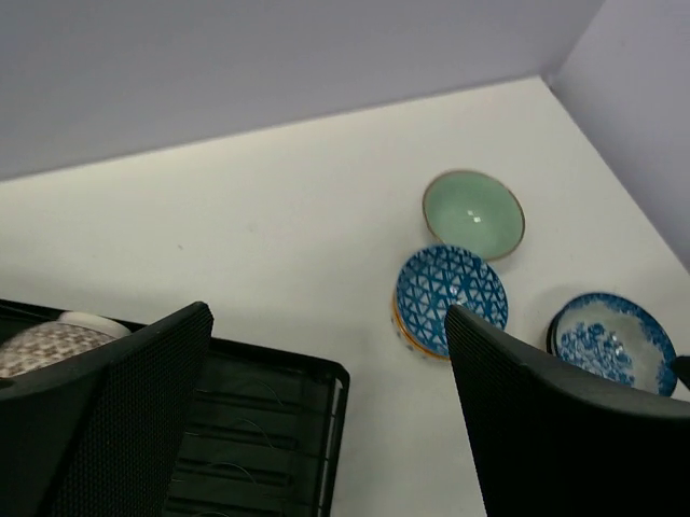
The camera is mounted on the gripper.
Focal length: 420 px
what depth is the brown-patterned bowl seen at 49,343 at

Approx. 28.0 cm.

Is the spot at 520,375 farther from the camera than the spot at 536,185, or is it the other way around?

The spot at 536,185.

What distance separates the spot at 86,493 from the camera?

Approx. 8.0 cm.

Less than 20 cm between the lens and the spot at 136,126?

No.

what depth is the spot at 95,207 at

Approx. 48.9 cm.

